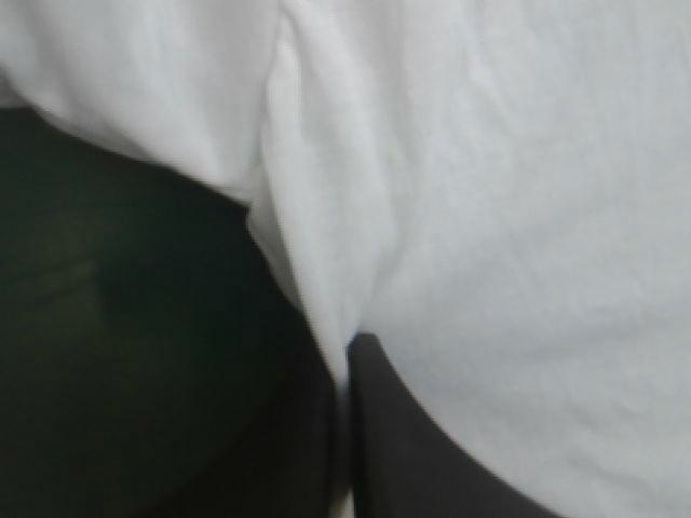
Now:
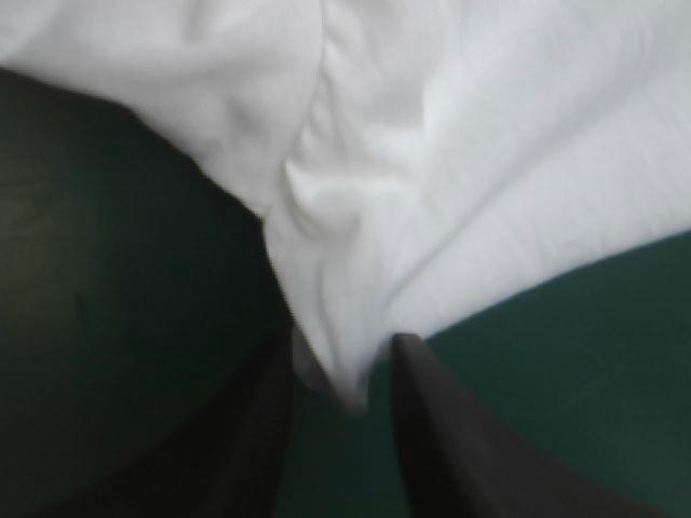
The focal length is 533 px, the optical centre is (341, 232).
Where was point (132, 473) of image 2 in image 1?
on the gripper
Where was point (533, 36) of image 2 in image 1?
out of view
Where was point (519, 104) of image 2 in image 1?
out of view
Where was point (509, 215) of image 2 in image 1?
out of view
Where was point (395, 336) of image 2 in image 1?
on the gripper
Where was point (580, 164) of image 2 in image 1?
out of view
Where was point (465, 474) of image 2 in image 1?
on the gripper
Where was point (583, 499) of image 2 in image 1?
on the gripper
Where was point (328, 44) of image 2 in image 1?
out of view
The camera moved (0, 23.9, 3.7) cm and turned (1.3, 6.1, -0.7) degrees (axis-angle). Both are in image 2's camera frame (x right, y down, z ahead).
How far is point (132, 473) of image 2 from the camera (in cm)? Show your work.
Same point in image 1: it moves with the camera, so can't triangulate
Estimated depth ≈ 6.8 cm
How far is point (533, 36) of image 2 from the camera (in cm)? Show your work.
Same point in image 1: out of view, so can't triangulate
Estimated depth ≈ 13.6 cm
